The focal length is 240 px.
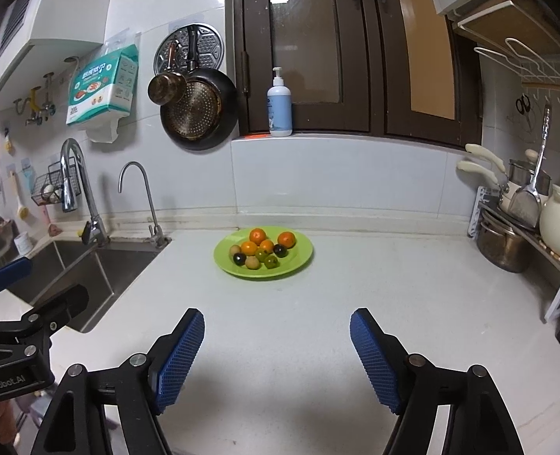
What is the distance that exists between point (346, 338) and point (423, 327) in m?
0.135

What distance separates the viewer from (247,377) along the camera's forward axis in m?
0.262

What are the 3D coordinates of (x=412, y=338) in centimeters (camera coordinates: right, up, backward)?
(20.4, -16.5, -29.8)

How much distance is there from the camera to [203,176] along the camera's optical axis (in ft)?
2.093

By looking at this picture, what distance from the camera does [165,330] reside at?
13.12 inches

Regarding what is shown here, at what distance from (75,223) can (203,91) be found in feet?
2.685

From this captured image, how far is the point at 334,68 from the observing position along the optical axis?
0.553m

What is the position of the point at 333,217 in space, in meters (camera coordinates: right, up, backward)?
(0.141, 0.027, -0.630)

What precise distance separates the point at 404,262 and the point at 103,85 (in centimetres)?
88.9

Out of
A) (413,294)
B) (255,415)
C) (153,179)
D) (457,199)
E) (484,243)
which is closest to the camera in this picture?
(255,415)

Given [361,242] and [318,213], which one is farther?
[318,213]

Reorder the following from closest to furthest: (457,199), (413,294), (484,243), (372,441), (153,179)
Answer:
(372,441), (413,294), (484,243), (457,199), (153,179)

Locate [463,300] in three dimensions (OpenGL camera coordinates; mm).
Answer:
(359, -135, -352)

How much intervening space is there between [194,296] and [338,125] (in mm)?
550

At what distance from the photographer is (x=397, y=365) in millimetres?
68

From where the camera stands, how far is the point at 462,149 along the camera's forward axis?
55.9 cm

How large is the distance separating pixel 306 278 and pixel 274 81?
478 millimetres

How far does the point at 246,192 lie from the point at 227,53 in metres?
0.391

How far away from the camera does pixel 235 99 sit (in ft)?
1.737

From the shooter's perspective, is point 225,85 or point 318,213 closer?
point 225,85

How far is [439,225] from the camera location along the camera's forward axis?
1.942ft

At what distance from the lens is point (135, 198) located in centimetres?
69.0

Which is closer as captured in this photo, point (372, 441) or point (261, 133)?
point (372, 441)
